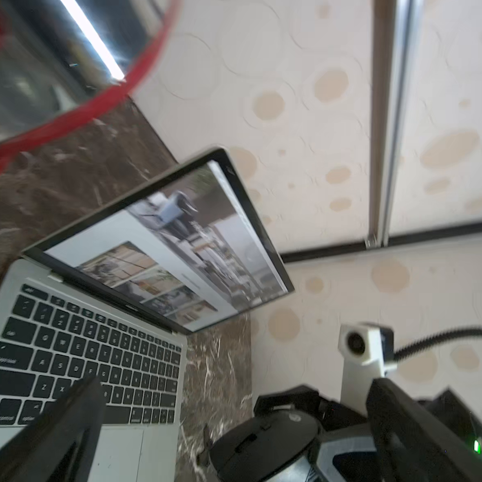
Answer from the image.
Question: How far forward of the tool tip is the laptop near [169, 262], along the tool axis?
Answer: About 19.8 cm, forward only.

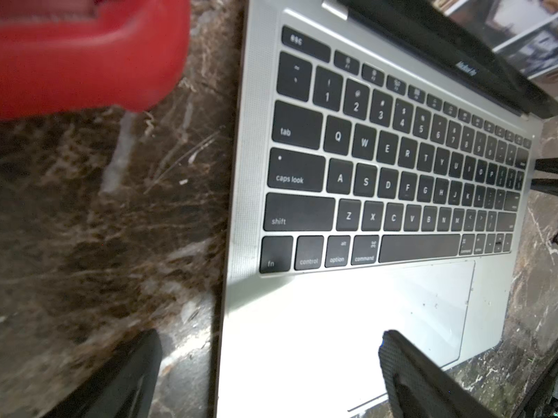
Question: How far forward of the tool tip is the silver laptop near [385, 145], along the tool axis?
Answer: About 7.1 cm, forward only.

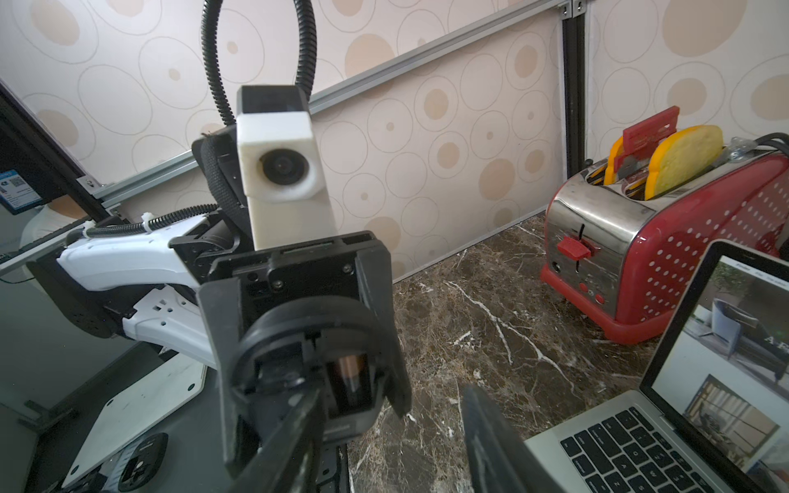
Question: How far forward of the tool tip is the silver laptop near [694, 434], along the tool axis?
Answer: About 12.0 cm, forward only.

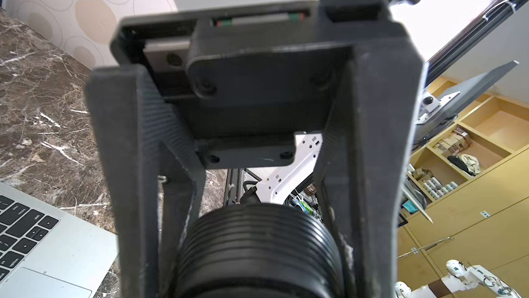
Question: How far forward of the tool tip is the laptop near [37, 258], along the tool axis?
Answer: About 13.3 cm, forward only.

